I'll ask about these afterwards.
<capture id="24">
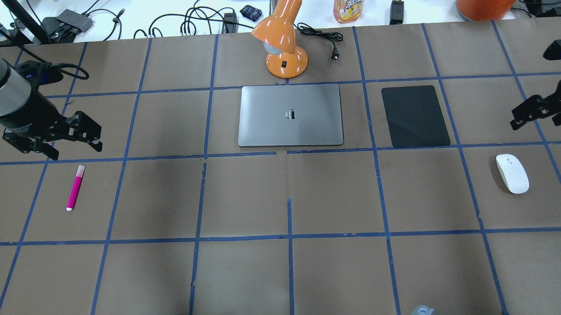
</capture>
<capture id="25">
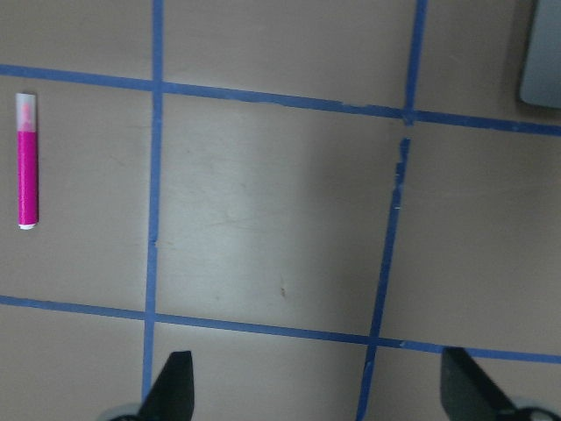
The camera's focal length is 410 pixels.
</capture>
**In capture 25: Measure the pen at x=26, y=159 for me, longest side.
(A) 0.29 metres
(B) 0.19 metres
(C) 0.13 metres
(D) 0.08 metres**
C

